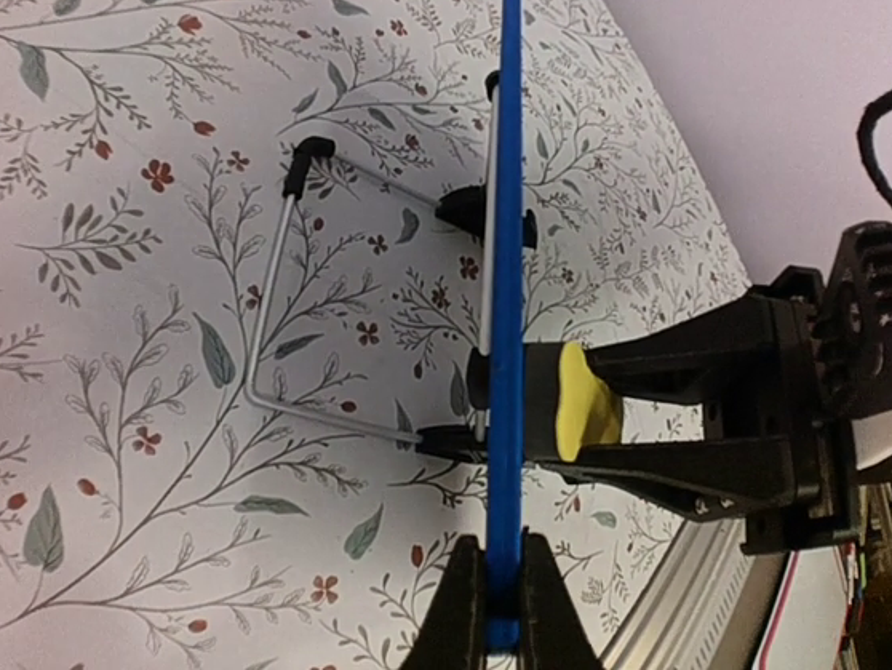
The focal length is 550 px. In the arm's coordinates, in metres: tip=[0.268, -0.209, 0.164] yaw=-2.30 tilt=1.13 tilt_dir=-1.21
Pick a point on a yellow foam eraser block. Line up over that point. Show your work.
Yellow foam eraser block: at (590, 413)
Going straight down, the gripper lands at: (238, 531)
Offset right in the image ≈ 0.069 m
Offset up in the image ≈ 0.044 m
Image right, in the arm's axes = (cos(yaw), sin(yaw)) = (cos(-2.30), sin(-2.30)) = (-0.666, -0.746)
Image up, in the arm's axes = (-sin(yaw), cos(yaw)) = (0.746, -0.666)
Move = offset right · image right + offset up · image up = 0.069 · (-0.666, -0.746) + 0.044 · (0.746, -0.666) = (-0.013, -0.081) m
Target = tip + move = (0.268, -0.209) + (-0.013, -0.081) = (0.255, -0.290) m
Length of the move = √((-0.013)² + (-0.081)²) = 0.082 m
Lined up before moving (within 0.02 m)? 0.082 ≥ 0.02, so no
